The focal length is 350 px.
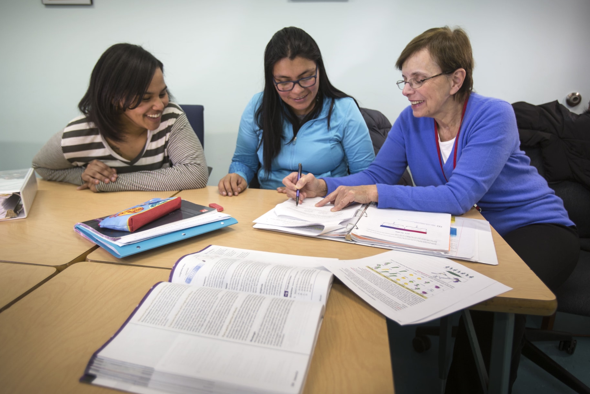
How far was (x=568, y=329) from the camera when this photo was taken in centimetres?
159

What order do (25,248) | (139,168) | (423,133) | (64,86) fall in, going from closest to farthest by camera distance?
(25,248) → (423,133) → (139,168) → (64,86)

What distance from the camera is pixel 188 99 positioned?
255 centimetres

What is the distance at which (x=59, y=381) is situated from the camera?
45 cm

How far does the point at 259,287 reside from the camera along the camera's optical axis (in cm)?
63

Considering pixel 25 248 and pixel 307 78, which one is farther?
pixel 307 78

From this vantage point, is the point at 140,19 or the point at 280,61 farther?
the point at 140,19

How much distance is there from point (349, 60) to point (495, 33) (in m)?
0.88

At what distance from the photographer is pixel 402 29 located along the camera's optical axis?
221 cm

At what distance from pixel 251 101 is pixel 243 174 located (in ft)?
1.16

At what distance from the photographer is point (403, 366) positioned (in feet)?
4.72

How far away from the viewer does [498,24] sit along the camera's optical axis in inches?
84.5

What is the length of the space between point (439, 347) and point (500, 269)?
0.69m

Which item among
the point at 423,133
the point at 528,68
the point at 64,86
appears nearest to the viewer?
the point at 423,133

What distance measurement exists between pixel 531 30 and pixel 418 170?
59.3 inches

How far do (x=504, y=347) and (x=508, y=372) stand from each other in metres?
0.07

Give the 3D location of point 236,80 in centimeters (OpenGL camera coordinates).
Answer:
(-41, 82, -246)

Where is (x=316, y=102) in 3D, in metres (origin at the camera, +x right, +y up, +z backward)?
(0.10, 0.44, -1.63)

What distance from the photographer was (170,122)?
61.8 inches

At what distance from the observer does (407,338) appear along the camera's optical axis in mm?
1631

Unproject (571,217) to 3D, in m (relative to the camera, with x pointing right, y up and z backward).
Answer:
(1.26, -0.10, -1.63)

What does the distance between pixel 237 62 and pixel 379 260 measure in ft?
6.73

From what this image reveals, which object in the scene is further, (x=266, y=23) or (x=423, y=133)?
(x=266, y=23)
